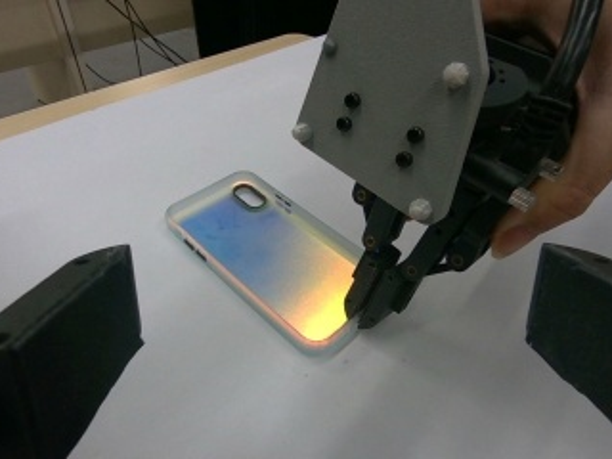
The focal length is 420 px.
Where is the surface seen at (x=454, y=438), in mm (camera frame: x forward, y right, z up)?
(185, 66, -93)

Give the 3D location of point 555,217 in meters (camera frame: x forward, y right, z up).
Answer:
(0.147, 0.088, 0.004)

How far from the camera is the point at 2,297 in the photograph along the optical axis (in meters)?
0.231

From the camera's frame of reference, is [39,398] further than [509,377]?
No

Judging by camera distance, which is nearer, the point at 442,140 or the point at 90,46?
the point at 442,140

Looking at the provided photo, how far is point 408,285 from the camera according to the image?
0.203m

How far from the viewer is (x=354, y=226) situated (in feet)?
0.966

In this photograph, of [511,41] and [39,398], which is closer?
[39,398]

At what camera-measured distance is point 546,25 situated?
0.480 feet

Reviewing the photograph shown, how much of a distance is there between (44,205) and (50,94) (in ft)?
5.973

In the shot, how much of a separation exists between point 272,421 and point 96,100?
440 millimetres

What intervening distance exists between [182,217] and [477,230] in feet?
0.657

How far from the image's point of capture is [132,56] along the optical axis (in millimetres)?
1891

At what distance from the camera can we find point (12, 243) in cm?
26.4

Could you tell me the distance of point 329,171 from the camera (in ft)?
1.142

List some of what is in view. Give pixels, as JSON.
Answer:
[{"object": "iridescent clear phone case", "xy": [264, 251]}]

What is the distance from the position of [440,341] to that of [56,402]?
0.197 m

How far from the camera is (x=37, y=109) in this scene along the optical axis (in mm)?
454
